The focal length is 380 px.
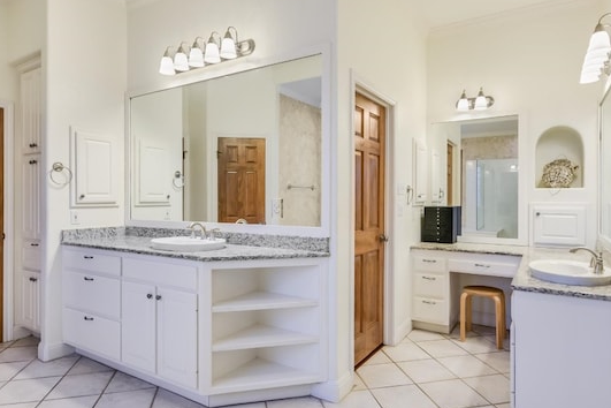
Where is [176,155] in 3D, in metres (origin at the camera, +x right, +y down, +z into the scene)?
(-1.05, -0.40, 3.17)

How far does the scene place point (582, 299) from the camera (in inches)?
67.2

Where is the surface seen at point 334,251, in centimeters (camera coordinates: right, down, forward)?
(17, 28, 227)

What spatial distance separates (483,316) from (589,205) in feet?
4.38

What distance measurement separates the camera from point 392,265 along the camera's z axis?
3066 millimetres

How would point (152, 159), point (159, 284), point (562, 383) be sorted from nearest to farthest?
point (562, 383) → point (159, 284) → point (152, 159)

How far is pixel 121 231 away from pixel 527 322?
3057 millimetres

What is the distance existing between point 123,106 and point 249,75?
1369 mm

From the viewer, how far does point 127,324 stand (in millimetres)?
2549

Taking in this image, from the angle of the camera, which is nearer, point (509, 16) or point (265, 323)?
point (265, 323)

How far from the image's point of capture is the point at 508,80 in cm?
340

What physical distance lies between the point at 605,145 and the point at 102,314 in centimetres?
368

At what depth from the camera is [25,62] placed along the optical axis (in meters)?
3.19

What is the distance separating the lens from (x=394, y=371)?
8.69 feet

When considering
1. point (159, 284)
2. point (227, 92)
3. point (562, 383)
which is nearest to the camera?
point (562, 383)

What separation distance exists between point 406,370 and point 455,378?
0.32 m

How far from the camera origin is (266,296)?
2.42 meters

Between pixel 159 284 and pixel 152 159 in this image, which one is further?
pixel 152 159

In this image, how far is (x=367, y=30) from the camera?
103 inches

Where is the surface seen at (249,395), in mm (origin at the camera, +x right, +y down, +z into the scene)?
(-328, 1121, 2280)

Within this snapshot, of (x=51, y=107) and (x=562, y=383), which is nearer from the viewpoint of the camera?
(x=562, y=383)

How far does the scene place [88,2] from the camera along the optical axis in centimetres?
310

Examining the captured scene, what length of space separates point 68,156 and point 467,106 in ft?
11.2
